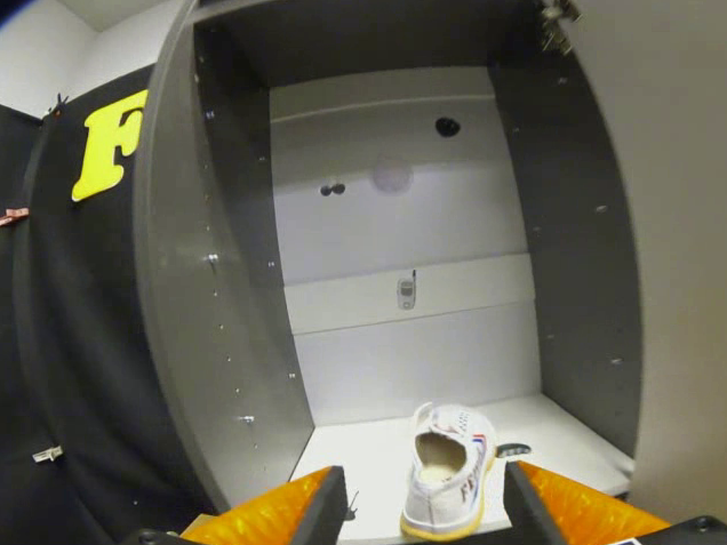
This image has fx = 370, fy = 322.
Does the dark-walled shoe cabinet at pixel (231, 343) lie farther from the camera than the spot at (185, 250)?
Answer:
yes
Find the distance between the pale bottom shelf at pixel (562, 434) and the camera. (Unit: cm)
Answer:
about 33.3 cm
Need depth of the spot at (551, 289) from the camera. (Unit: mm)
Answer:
about 424 mm
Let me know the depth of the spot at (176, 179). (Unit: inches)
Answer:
about 10.7 in
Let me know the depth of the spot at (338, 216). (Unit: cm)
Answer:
about 52.4 cm
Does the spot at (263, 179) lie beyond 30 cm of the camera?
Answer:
yes
